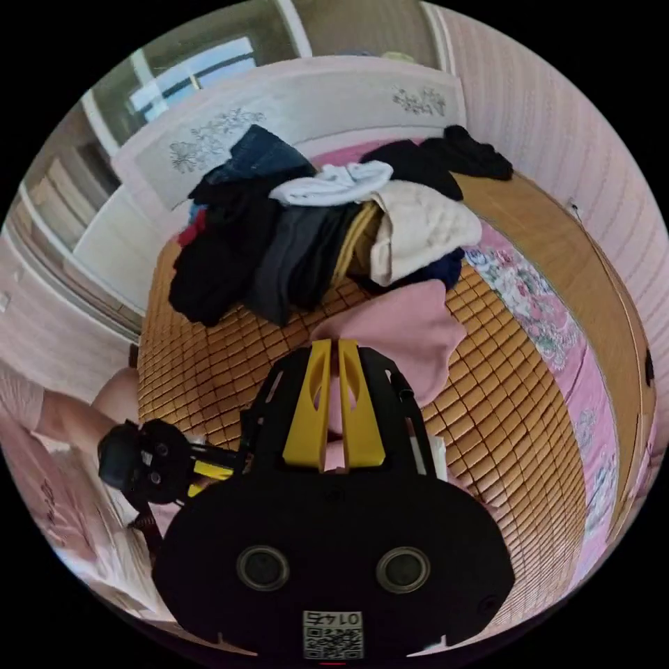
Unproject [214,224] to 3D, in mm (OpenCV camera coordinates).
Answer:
(-242, -234, 306)

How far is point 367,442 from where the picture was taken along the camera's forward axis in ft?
0.21

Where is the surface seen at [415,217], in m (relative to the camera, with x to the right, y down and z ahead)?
(0.132, -0.204, 0.267)

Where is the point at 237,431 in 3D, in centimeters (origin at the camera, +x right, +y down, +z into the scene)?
(-15.2, 14.1, 26.1)

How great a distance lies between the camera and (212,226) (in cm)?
31.3

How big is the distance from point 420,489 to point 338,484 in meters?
0.02

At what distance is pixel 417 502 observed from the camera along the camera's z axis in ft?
0.13

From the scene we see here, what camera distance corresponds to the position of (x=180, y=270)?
332 millimetres

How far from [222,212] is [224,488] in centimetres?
42.6

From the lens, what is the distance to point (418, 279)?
0.31m

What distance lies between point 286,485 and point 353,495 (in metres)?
0.02

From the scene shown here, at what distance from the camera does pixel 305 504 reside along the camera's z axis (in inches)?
1.62

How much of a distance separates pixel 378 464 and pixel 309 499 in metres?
0.03

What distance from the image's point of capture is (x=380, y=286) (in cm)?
33.4

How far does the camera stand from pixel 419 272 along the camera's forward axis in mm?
312

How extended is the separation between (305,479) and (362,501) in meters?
0.02

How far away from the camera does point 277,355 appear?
323mm
